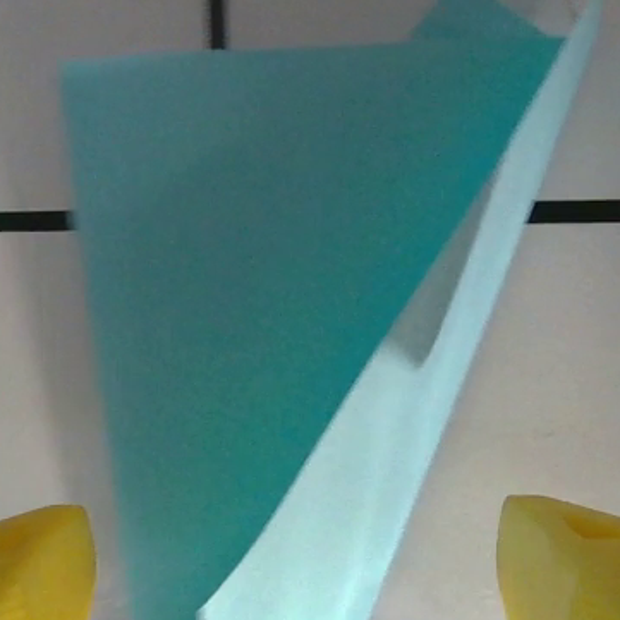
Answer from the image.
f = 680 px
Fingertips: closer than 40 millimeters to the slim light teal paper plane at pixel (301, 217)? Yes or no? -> No.
